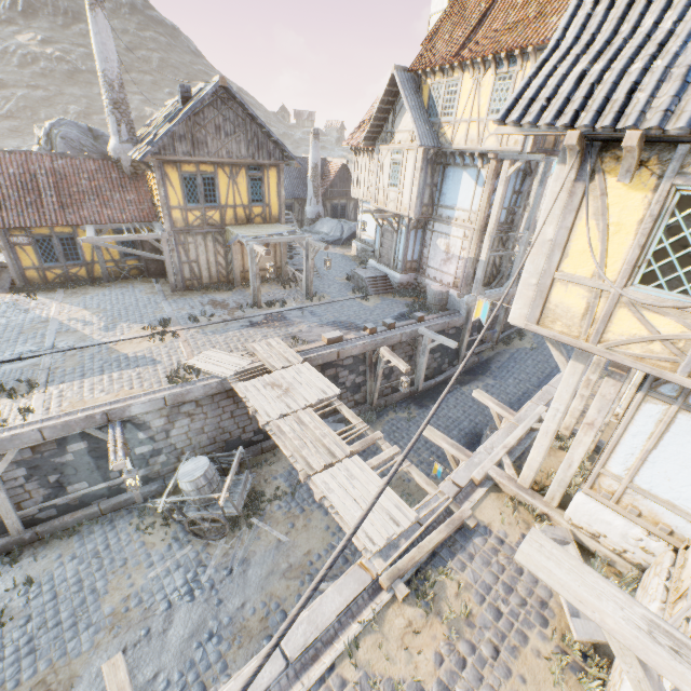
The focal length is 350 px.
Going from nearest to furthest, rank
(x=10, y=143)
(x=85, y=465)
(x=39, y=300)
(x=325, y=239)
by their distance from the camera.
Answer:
(x=85, y=465)
(x=39, y=300)
(x=325, y=239)
(x=10, y=143)

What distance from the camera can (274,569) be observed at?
9.25 meters

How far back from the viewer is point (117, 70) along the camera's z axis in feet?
53.4

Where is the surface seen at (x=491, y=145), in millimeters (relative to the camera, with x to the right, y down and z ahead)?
(5627, -7704, 13289)

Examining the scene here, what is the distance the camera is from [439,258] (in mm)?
17438

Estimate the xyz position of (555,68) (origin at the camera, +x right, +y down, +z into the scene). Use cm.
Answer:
(299, -394, 492)

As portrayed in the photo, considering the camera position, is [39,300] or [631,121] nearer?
[631,121]

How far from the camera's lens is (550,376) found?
1700 centimetres

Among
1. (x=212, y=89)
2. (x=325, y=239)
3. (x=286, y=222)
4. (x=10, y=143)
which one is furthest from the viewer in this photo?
(x=10, y=143)

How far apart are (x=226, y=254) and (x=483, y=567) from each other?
55.2 ft

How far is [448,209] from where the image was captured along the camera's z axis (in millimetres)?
16344

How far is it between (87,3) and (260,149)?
9.23 m

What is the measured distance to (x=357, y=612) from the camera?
563 centimetres

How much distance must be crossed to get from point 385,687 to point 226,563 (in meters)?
5.95

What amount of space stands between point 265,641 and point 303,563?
1.89 metres

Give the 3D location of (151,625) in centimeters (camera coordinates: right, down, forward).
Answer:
(-451, 651, 803)

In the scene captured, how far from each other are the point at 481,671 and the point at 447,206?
638 inches

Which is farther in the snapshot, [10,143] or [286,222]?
[10,143]

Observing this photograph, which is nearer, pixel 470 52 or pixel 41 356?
pixel 41 356

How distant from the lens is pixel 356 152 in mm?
22266

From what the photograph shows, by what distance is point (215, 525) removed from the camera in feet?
31.3

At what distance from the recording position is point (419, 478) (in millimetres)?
7875

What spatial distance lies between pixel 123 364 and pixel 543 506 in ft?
41.4
